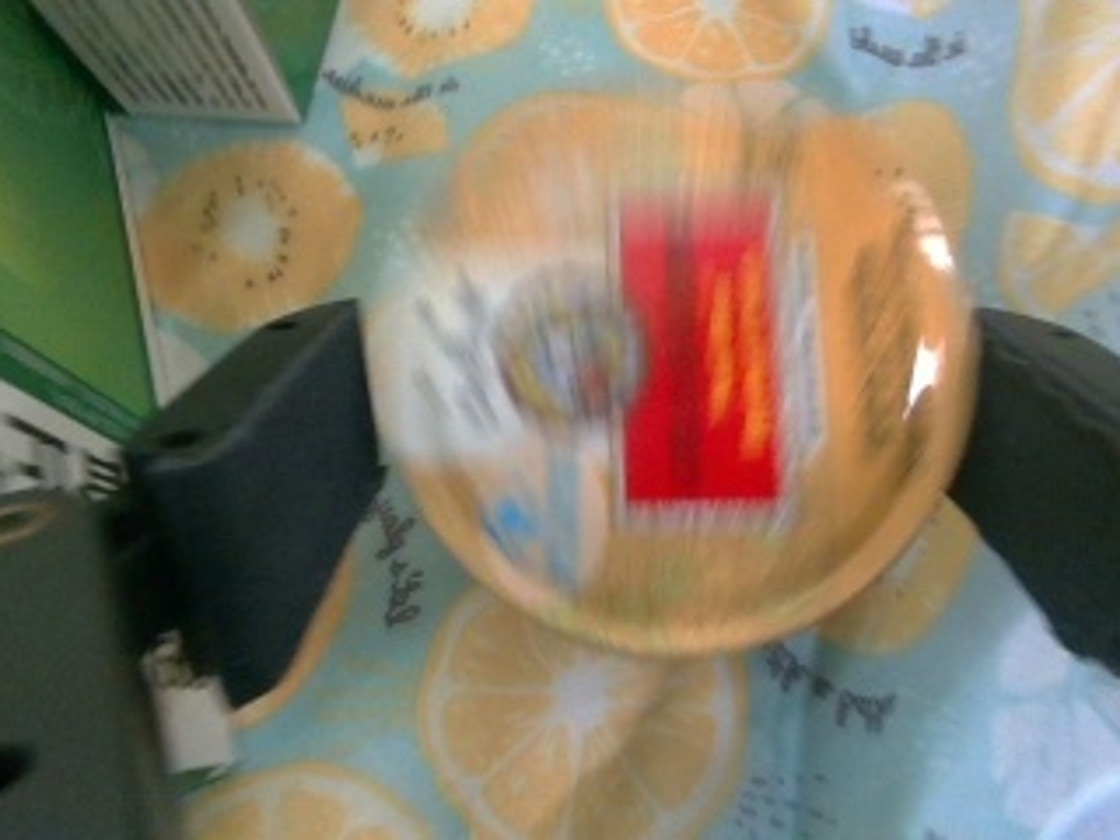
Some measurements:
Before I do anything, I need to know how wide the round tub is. Close to 6.1 centimetres.
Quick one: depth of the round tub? The round tub sits about 7.6 centimetres away.
